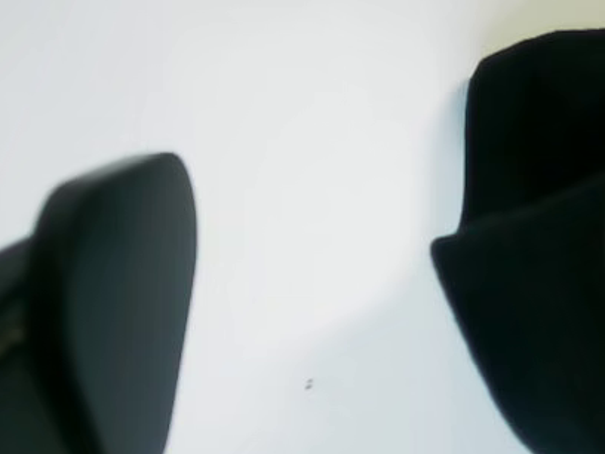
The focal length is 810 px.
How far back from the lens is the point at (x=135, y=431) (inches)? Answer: 3.8 in or so.
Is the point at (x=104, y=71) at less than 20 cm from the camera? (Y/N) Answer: N.
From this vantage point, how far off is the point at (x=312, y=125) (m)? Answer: I'd say 0.235 m.
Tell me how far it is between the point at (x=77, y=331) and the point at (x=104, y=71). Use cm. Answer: Straight line: 20.2 cm.
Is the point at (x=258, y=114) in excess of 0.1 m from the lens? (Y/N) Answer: Y.
